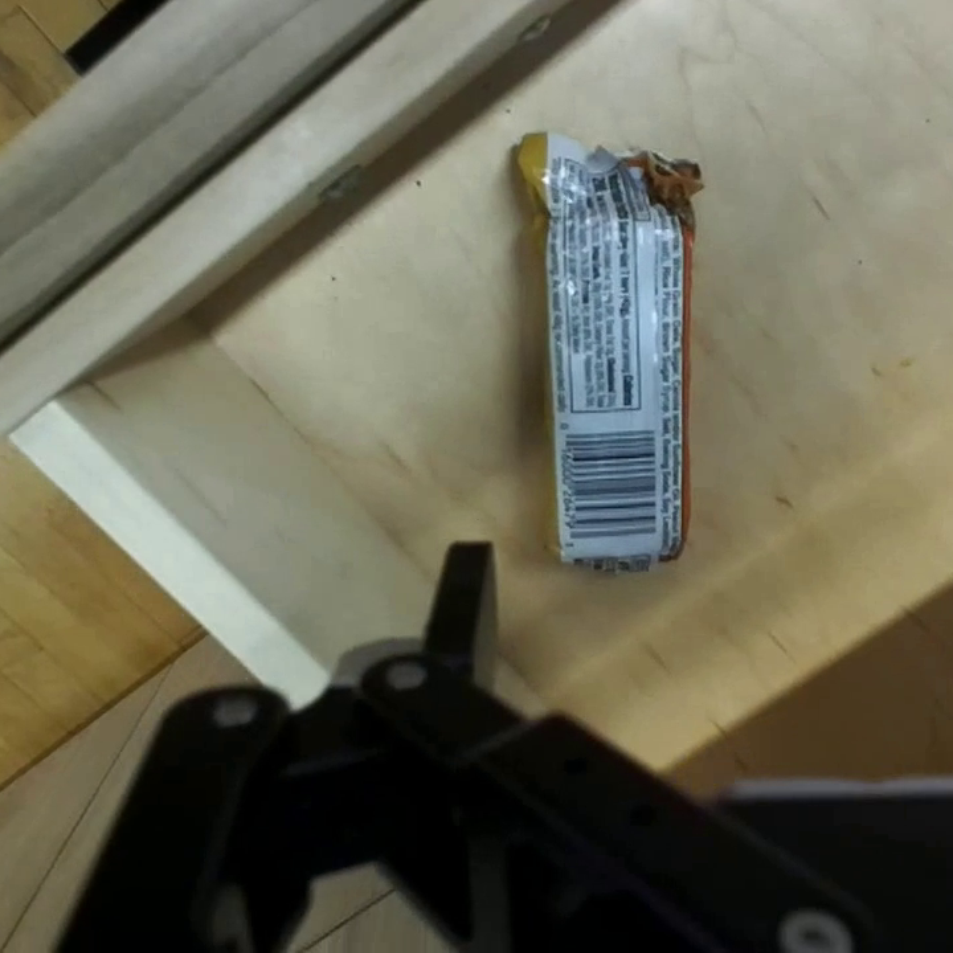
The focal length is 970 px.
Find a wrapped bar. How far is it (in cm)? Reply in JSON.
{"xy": [617, 358], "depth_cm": 26.0}
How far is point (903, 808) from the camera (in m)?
0.09
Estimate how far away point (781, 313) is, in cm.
28.5
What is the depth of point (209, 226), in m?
0.18
